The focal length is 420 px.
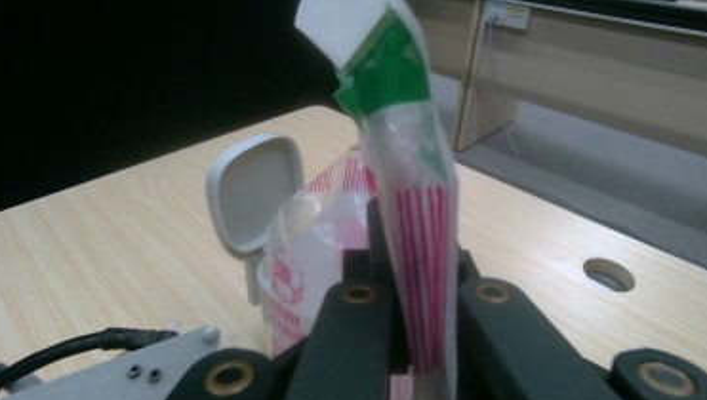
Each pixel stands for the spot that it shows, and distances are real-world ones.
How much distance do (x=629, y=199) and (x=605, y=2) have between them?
102.1 centimetres

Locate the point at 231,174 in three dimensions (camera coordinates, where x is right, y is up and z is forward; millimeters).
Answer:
(-74, 16, 252)

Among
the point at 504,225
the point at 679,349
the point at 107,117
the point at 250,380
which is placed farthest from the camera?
the point at 107,117

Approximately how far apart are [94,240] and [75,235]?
26 mm

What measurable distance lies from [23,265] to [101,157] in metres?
0.49

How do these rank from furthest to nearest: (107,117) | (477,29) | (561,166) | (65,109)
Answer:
(561,166), (477,29), (107,117), (65,109)

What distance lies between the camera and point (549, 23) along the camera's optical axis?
1.52m

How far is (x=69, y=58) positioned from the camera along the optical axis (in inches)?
29.51

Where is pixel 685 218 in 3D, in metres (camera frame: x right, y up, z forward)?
(1.342, -0.073, 1.636)

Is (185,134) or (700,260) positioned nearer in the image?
(185,134)

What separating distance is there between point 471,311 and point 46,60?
902 millimetres

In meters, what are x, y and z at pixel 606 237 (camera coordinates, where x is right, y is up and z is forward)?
(0.298, -0.044, 0.479)

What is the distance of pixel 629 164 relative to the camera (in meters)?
1.98

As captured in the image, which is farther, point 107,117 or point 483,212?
point 107,117

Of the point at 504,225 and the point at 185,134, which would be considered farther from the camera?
the point at 185,134

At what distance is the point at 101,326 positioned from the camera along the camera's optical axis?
361 millimetres

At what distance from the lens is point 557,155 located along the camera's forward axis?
2.03m

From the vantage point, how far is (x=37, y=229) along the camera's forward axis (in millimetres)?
461

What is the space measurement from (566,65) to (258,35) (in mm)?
1177

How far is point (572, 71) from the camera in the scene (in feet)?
5.06

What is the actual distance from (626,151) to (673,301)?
79.93 inches

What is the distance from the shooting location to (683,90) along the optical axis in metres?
1.34

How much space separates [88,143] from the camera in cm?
81.7
